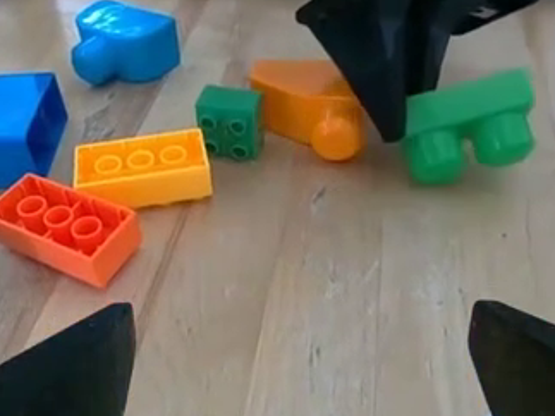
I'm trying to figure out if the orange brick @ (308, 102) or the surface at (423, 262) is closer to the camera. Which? The surface at (423, 262)
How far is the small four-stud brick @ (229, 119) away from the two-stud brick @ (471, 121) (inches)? 4.6 inches
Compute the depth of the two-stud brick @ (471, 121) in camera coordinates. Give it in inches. 10.5 inches
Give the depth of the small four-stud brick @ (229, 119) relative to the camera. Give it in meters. 0.286 meters
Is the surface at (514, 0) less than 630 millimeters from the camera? Yes
